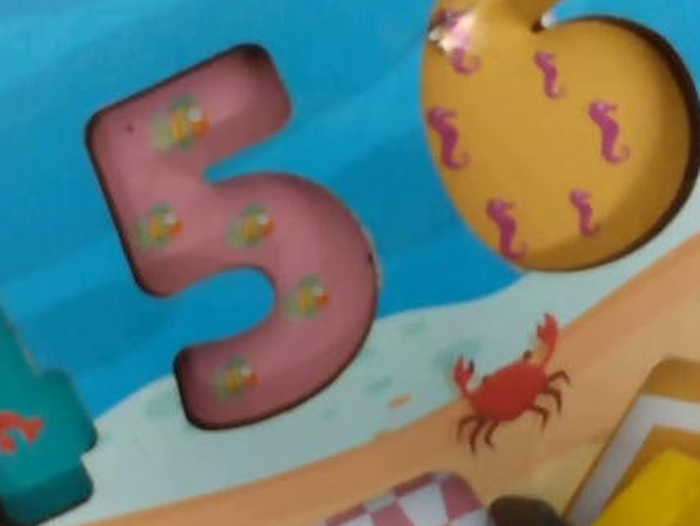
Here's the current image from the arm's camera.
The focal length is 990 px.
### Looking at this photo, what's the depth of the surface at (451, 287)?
That's 4.2 in.

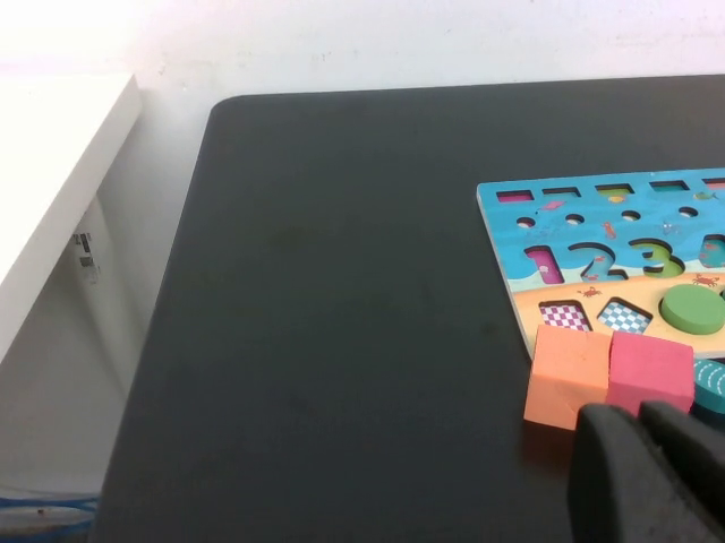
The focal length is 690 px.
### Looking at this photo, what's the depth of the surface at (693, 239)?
That's 17.1 in.

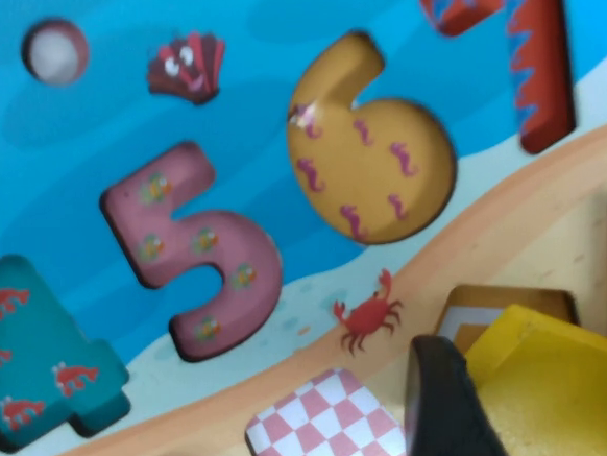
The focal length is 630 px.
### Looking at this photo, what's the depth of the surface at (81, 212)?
That's 4.4 in.

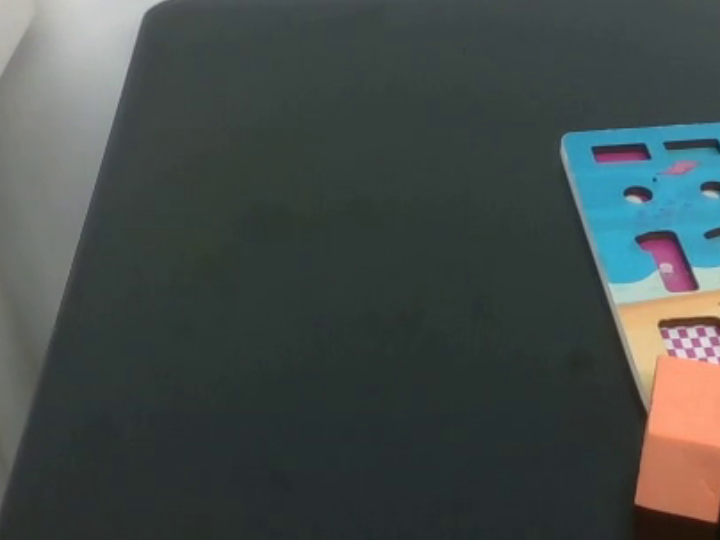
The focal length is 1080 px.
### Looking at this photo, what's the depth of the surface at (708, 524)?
That's 12.7 in.

